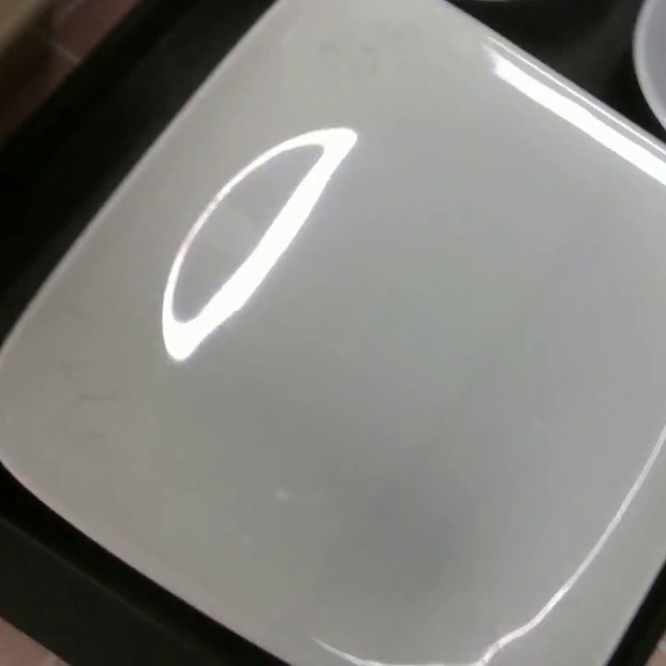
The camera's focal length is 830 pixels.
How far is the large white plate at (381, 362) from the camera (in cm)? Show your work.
Physical size ≈ 23.9 cm
Edge pixels: (224, 624), (577, 90)
Apparent size = √((577 - 224)² + (624 - 90)²) = 640 px
Distance from the camera = focal length · physical size / apparent size = 830 · 23.9 / 640 = 31.0 cm
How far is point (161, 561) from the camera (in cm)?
28.1
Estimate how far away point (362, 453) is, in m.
0.303
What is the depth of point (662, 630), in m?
0.311
